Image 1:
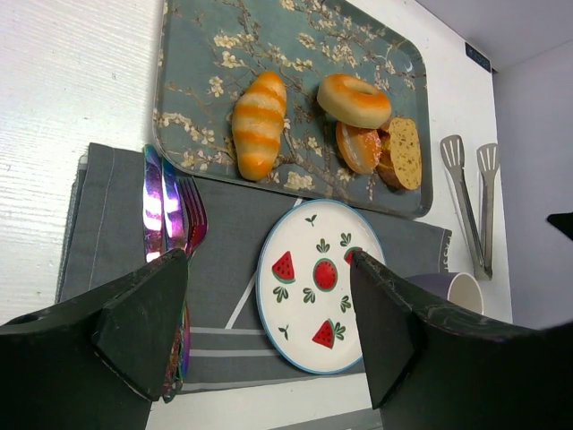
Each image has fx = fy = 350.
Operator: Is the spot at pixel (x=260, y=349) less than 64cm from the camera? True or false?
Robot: True
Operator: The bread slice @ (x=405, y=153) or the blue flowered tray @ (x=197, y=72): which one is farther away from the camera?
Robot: The bread slice
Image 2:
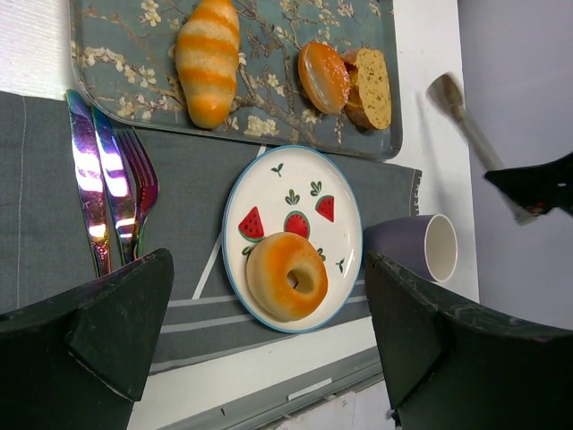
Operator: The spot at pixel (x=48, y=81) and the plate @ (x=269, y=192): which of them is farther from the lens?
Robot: The plate @ (x=269, y=192)
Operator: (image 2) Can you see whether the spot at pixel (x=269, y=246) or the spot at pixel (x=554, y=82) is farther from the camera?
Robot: The spot at pixel (x=554, y=82)
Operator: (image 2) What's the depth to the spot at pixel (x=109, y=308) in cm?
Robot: Roughly 9.4cm
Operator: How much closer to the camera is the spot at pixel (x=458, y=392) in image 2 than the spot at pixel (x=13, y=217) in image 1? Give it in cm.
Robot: 20.5cm
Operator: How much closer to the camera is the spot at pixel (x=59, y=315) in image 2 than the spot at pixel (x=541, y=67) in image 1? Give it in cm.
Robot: 70.8cm
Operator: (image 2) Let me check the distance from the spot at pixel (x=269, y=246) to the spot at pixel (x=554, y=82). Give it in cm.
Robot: Roughly 70.8cm
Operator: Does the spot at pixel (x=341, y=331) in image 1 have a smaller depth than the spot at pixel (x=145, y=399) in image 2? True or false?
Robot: False
